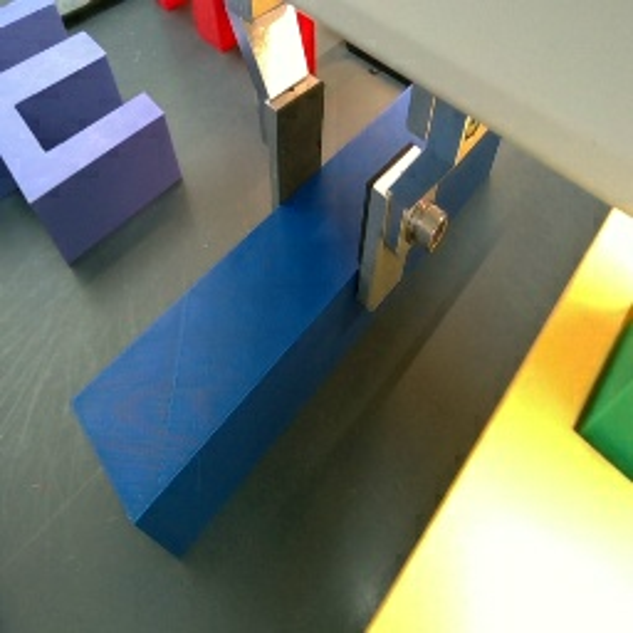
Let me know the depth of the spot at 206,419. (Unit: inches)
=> I'd estimate 4 in.
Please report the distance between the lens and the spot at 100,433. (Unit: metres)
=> 0.11 m from the camera.
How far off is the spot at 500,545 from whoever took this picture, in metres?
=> Roughly 0.08 m.
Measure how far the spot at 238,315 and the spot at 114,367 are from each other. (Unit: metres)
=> About 0.04 m.
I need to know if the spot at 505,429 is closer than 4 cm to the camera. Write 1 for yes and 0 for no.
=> 0
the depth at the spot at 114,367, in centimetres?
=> Around 12 cm.
